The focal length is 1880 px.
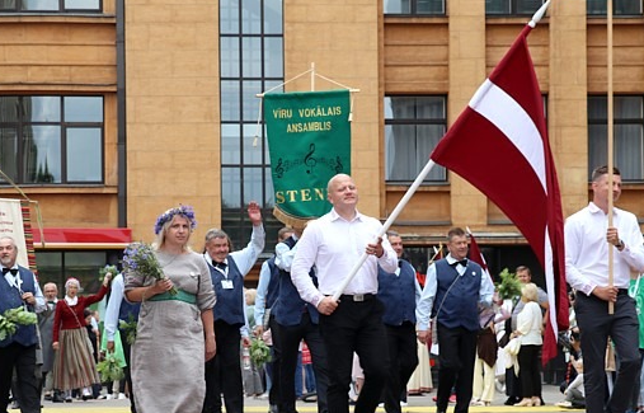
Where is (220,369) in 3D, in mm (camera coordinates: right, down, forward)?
(-1007, 1612, 18686)

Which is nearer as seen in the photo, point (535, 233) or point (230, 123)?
point (535, 233)

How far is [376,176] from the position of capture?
38173 mm

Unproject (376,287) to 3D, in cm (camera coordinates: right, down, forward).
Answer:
(39, 58, 1350)

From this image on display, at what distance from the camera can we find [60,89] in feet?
126

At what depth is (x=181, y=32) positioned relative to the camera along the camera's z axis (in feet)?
125

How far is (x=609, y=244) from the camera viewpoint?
1387cm

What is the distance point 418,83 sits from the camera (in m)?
38.7

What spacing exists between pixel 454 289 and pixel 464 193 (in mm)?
20014

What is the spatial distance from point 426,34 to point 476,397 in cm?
1454

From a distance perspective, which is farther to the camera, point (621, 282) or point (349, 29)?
point (349, 29)

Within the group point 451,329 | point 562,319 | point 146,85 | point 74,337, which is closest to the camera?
point 562,319

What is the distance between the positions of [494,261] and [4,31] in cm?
1104

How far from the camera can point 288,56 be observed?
1505 inches

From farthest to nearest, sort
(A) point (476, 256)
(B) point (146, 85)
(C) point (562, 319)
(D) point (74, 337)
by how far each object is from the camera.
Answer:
(B) point (146, 85) → (D) point (74, 337) → (A) point (476, 256) → (C) point (562, 319)

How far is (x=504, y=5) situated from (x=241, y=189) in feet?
21.8

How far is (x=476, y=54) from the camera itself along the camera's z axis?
38.4m

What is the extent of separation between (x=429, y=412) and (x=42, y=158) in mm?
18536

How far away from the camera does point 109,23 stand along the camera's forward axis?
3832 cm

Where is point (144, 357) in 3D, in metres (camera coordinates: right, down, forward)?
(-1.27, 1.08, 13.49)

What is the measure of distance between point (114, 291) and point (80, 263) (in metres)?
18.9

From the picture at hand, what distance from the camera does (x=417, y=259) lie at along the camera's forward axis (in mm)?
38398

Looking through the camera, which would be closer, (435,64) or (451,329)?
(451,329)
